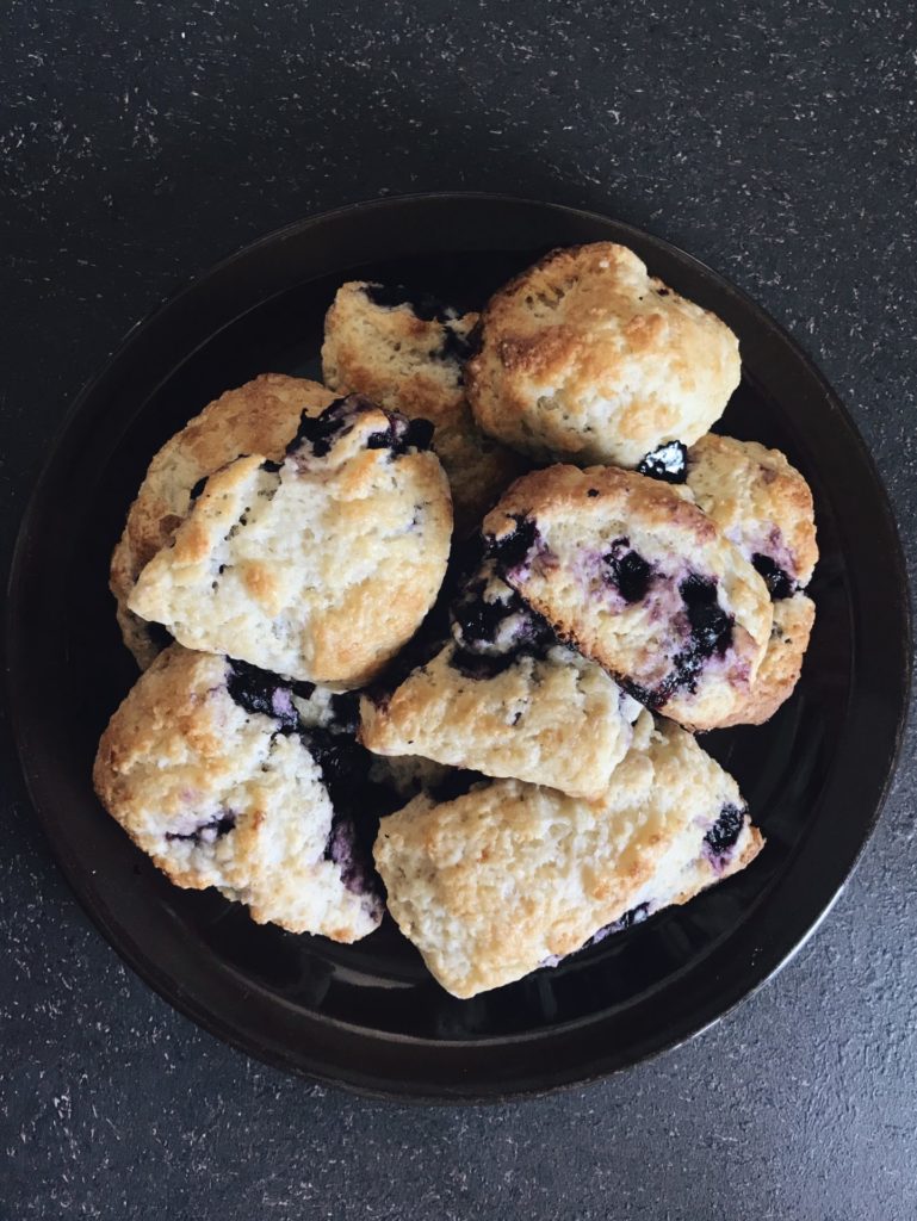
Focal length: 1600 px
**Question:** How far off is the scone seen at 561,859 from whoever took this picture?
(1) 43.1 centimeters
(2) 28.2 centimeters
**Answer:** (1) 43.1 centimeters

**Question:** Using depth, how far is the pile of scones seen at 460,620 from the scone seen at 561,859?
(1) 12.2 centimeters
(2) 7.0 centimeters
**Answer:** (2) 7.0 centimeters

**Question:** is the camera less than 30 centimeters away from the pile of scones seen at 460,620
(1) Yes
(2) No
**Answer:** (2) No

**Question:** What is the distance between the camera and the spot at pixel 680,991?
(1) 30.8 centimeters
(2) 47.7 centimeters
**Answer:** (2) 47.7 centimeters

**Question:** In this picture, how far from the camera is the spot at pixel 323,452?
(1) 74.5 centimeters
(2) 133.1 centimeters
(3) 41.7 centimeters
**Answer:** (3) 41.7 centimeters

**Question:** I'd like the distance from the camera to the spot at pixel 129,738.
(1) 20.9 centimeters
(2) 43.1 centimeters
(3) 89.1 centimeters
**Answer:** (2) 43.1 centimeters

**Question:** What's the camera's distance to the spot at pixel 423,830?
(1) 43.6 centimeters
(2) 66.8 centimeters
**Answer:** (1) 43.6 centimeters

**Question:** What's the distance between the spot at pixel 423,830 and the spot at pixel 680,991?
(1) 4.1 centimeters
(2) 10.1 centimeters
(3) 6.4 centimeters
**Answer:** (2) 10.1 centimeters

